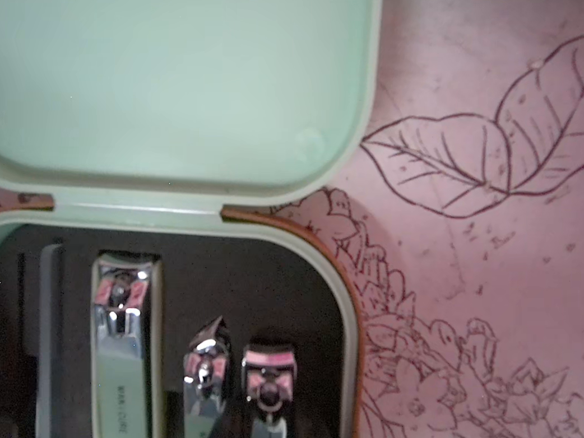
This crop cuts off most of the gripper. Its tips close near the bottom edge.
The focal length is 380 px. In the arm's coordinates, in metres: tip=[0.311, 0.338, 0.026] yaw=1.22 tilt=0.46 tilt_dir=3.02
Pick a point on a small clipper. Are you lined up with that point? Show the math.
Small clipper: at (266, 372)
Going straight down, the gripper lands at: (270, 421)
Error right in the picture ≈ 0.000 m
Error up in the picture ≈ 0.013 m
Picture right, in the arm's axes = (cos(yaw), sin(yaw)) = (cos(1.22), sin(1.22)) = (0.344, 0.939)
Picture up, in the arm's axes = (-sin(yaw), cos(yaw)) = (-0.939, 0.344)
Move = error right × picture right + error up × picture up = 0.000 × (0.344, 0.939) + 0.013 × (-0.939, 0.344) = (-0.012, 0.004) m
Goal = tip + move = (0.311, 0.338) + (-0.012, 0.004) = (0.299, 0.342) m
Distance to move = √((-0.012)² + 0.004²) = 0.013 m
Lined up (within 0.02 m)? 0.013 < 0.02, so yes
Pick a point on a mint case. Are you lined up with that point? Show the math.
Mint case: at (146, 51)
Going straight down, the gripper lands at: (270, 421)
Error right in the picture ≈ -0.029 m
Error up in the picture ≈ 0.084 m
Picture right, in the arm's axes = (cos(yaw), sin(yaw)) = (cos(1.22), sin(1.22)) = (0.344, 0.939)
Picture up, in the arm's axes = (-sin(yaw), cos(yaw)) = (-0.939, 0.344)
Move = error right × picture right + error up × picture up = -0.029 × (0.344, 0.939) + 0.084 × (-0.939, 0.344) = (-0.089, 0.002) m
Goal = tip + move = (0.311, 0.338) + (-0.089, 0.002) = (0.222, 0.340) m
Distance to move = √((-0.089)² + 0.002²) = 0.089 m
Lined up (within 0.02 m)? 0.089 ≥ 0.02, so no
